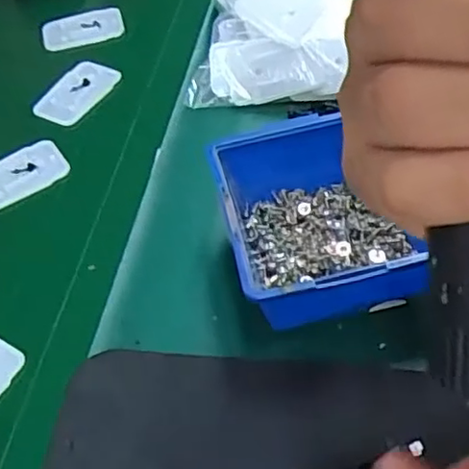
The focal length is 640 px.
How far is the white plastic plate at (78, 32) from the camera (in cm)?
55.6
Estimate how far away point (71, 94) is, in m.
0.50
